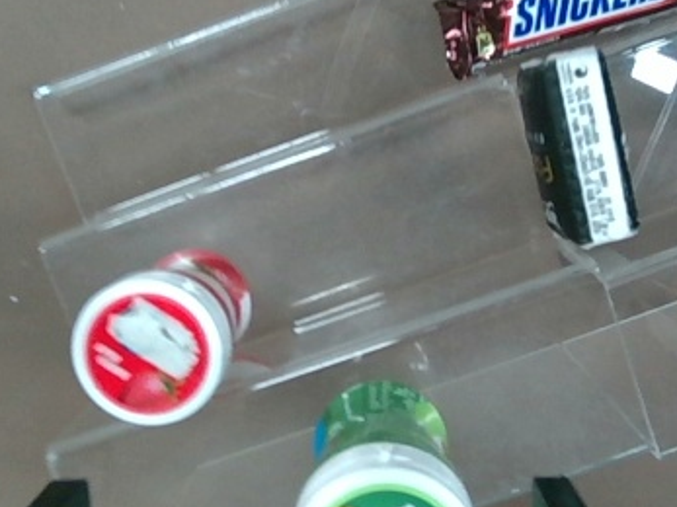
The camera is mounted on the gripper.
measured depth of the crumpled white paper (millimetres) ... Not in the image.
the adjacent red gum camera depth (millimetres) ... 271
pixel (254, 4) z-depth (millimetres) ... 417
